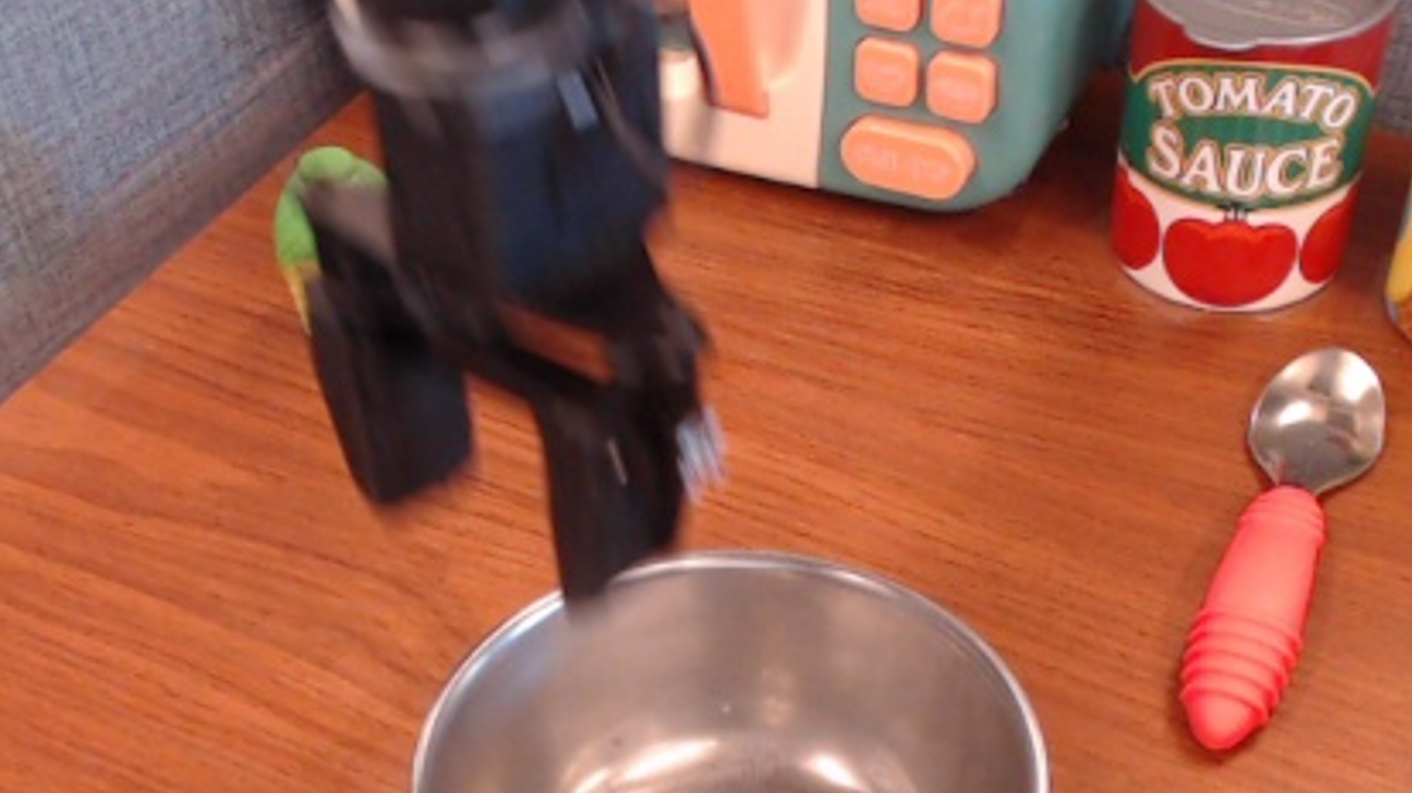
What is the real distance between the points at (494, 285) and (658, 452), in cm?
4.0
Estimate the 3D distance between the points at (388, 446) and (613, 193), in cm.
7.5
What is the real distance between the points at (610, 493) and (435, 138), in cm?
6.7
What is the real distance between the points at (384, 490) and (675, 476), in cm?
8.3
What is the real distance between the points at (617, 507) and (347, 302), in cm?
7.1
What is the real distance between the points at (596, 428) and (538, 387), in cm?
2.5
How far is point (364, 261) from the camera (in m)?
0.39
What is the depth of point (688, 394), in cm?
35.7
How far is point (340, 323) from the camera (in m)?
0.39
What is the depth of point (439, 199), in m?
0.35
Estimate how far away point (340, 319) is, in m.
0.39
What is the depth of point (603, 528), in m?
0.37
